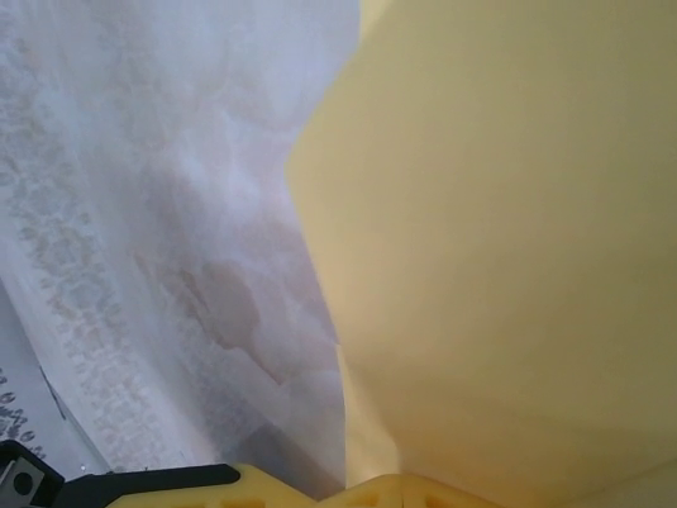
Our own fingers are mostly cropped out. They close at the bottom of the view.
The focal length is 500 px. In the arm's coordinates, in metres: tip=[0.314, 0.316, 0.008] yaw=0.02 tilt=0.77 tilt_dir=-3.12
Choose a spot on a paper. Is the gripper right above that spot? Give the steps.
Paper: pixel (570, 254)
Spot straight below the gripper: (412, 494)
Offset right in the picture ≈ 0.025 m
Offset up in the picture ≈ 0.055 m
Picture right, in the arm's axes = (cos(yaw), sin(yaw)) = (cos(0.02), sin(0.02)) = (1.000, 0.020)
Picture up, in the arm's axes = (-sin(yaw), cos(yaw)) = (-0.020, 1.000)
Move = offset right × picture right + offset up × picture up = 0.025 × (1.000, 0.020) + 0.055 × (-0.020, 1.000) = (0.024, 0.056) m
New position = tip + move = (0.314, 0.316) + (0.024, 0.056) = (0.338, 0.372) m
Distance to move = √(0.024² + 0.056²) = 0.061 m
Lined up (within 0.02 m)? 0.061 ≥ 0.02, so no
